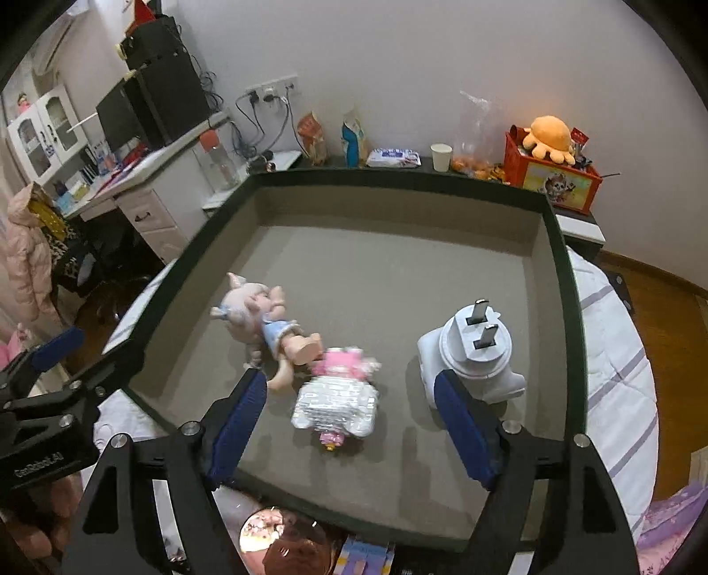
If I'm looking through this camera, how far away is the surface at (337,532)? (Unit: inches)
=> From the viewpoint of this photo, the surface at (337,532) is 3.4 in away.
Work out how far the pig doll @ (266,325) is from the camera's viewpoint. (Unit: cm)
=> Looking through the camera, the pig doll @ (266,325) is about 15.8 cm away.
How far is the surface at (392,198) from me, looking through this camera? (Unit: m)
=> From where the picture was taken, the surface at (392,198) is about 0.224 m away.
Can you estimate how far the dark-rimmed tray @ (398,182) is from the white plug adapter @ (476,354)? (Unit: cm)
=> The straight-line distance between the white plug adapter @ (476,354) and the dark-rimmed tray @ (398,182) is 16.2 cm.
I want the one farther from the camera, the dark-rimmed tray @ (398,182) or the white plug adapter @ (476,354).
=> Seen from the camera, of the dark-rimmed tray @ (398,182) and the white plug adapter @ (476,354) the further one is the dark-rimmed tray.
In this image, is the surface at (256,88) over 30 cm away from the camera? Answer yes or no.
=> Yes
